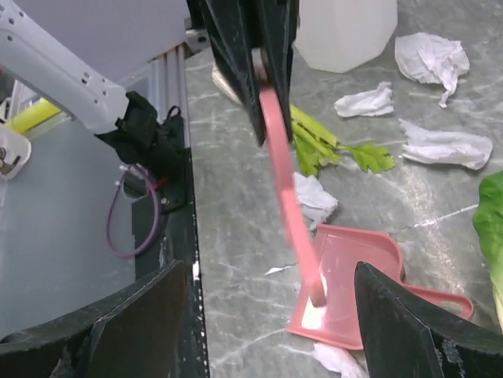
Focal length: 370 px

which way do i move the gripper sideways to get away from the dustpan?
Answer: Left
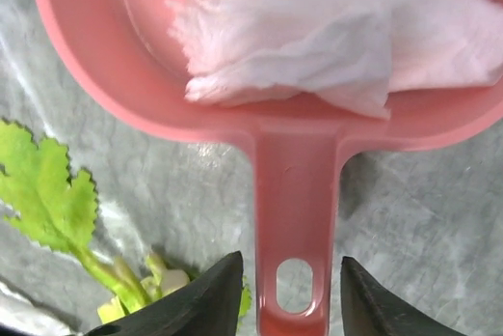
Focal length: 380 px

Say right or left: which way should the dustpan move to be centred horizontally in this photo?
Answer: Right
